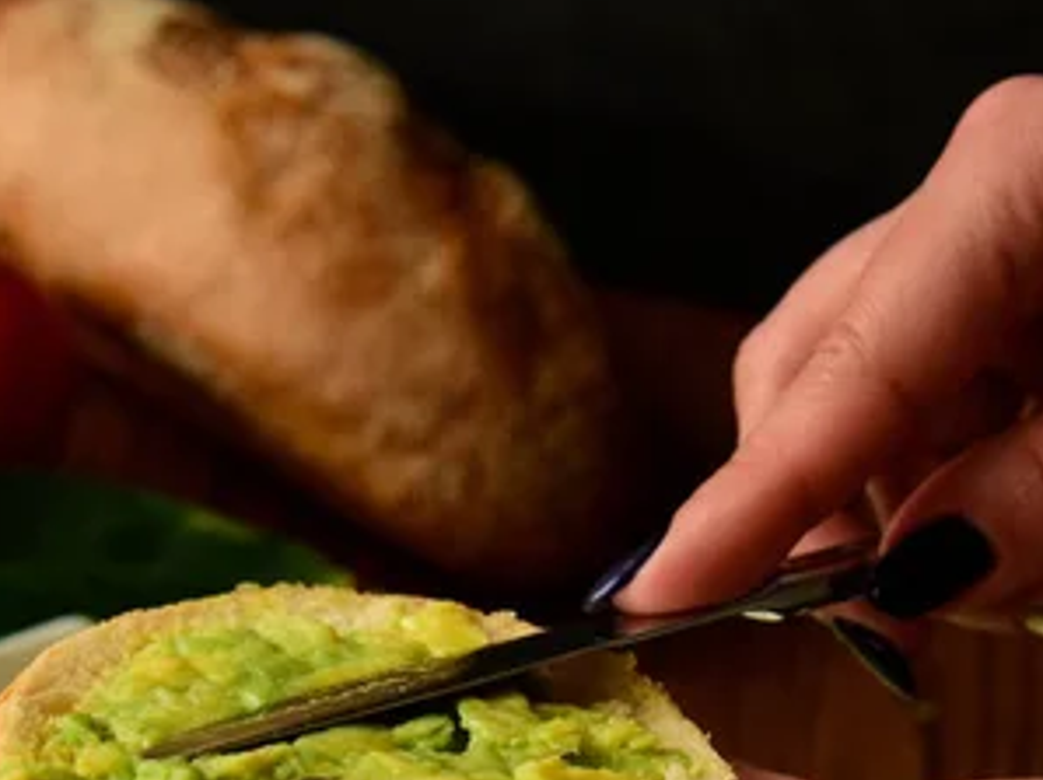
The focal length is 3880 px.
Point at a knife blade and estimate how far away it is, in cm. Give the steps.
Pixel: (530, 655)
Edge pixels: (145, 753), (873, 564)
Span in the image = √((873 - 145)² + (753 - 564)²) = 752 px
True span ≈ 11.9 cm
Distance from the camera = focal length × true span / span in the image = 3880 × 11.9 / 752 = 61.4 cm
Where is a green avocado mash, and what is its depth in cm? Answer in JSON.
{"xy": [337, 767], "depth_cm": 60.0}
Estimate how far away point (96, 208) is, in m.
0.885
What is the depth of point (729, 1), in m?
0.984
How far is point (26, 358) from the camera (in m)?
0.866
